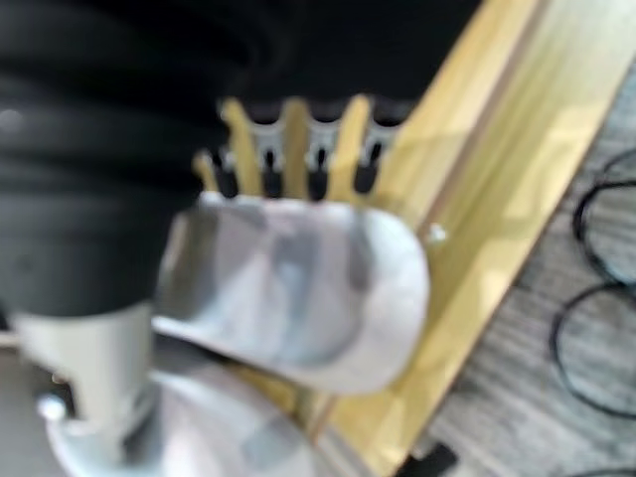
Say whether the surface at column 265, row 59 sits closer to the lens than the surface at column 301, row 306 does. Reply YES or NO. YES.
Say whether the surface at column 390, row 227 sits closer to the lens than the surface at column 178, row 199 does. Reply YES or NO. NO.
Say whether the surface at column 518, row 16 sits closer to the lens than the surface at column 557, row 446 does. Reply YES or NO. YES.
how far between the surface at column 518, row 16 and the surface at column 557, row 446 36.4 centimetres.
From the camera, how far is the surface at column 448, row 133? 13.9 centimetres.
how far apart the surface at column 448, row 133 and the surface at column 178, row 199 12.4 centimetres.
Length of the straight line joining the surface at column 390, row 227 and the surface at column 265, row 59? 8.1 centimetres.
